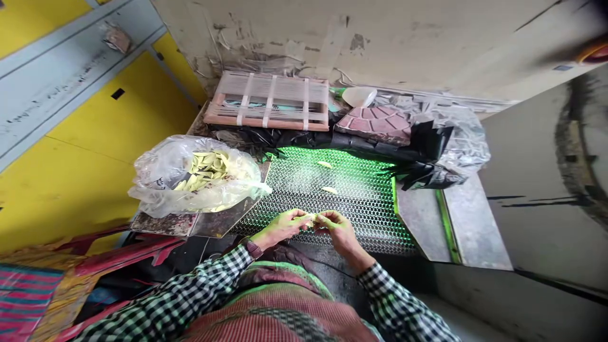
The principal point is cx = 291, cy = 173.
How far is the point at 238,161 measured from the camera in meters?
0.41

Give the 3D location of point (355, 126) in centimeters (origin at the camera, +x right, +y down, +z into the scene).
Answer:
(16.0, -15.6, 37.2)

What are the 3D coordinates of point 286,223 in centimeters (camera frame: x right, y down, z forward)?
(-1.2, 15.2, 34.7)

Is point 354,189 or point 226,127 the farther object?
point 354,189

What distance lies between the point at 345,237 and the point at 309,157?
34.9cm

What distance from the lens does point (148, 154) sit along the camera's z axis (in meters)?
0.37

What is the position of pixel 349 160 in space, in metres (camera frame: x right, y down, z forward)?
(0.216, -0.067, 0.560)

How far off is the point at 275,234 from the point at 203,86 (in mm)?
652

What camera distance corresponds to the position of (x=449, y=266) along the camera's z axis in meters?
0.88

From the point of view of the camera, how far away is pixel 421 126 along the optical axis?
37.1cm

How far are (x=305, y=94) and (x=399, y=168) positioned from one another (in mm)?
386

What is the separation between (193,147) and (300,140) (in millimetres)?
288

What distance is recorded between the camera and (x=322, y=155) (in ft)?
1.83

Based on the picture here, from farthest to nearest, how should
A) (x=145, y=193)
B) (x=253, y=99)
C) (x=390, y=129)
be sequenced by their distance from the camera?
(x=253, y=99)
(x=390, y=129)
(x=145, y=193)

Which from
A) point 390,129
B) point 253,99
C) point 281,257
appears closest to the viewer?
point 390,129

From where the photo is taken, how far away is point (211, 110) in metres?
0.36

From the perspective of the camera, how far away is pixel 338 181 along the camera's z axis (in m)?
0.52

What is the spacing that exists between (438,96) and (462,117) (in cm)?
10.7

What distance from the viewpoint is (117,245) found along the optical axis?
1043 mm

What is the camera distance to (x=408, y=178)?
0.43 meters

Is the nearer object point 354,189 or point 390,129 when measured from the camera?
point 390,129

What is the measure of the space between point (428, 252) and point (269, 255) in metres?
0.46
